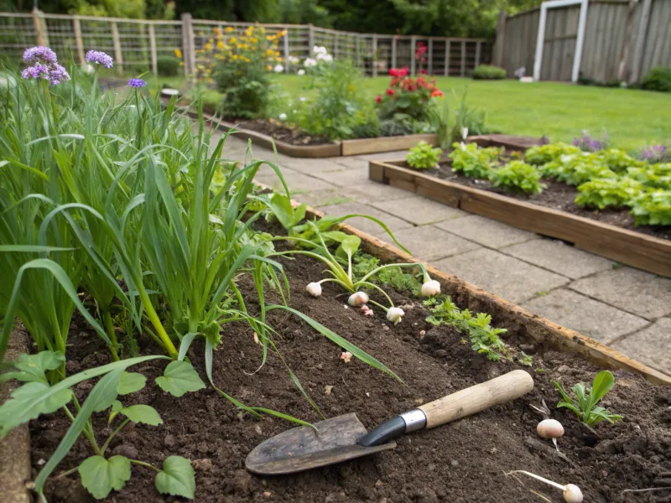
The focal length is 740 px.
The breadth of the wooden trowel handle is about 1.1 inches.
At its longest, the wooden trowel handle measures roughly 4.8 inches.
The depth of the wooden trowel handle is 31.3 inches.
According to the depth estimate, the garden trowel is 28.9 inches from the camera.
